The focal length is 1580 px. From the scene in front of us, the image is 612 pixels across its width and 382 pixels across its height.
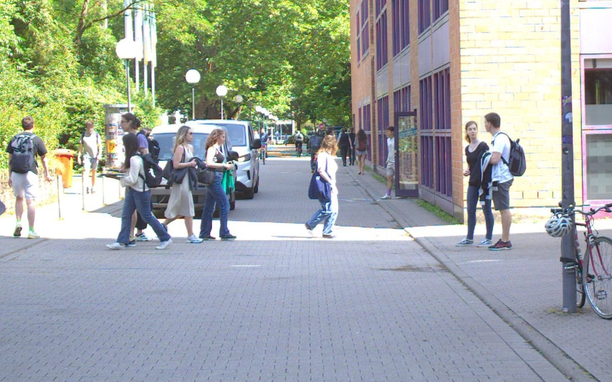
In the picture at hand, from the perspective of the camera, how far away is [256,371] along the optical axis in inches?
416

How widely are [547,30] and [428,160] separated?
12.1m

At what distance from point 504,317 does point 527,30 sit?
13.3m

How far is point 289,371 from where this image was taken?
10.5 meters

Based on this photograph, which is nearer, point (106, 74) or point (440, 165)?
point (440, 165)

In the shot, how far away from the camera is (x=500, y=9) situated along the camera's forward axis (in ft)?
85.6

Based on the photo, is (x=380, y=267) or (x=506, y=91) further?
(x=506, y=91)

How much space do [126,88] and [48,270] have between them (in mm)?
42763

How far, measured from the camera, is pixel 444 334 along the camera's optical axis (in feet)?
40.8

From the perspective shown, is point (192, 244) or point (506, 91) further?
point (506, 91)

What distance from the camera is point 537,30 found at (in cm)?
2607

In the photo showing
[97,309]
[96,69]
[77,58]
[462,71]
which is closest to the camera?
[97,309]

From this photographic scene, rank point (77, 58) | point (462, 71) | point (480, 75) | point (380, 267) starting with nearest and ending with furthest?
point (380, 267), point (480, 75), point (462, 71), point (77, 58)

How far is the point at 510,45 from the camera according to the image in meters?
26.1

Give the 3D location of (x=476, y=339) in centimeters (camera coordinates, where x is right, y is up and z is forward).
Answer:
(132, -114, 1213)

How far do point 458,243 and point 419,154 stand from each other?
2023 cm

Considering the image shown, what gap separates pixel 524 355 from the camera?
11190 mm

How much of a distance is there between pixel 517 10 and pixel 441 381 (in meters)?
16.7

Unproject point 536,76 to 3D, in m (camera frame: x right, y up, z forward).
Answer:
(3.83, 1.90, 26.12)

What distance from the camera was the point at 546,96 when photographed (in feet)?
85.6

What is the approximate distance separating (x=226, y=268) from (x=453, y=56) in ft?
40.4

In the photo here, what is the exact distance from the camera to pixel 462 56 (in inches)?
1107

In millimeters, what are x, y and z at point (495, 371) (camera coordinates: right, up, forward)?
(1256, -1189, 10448)
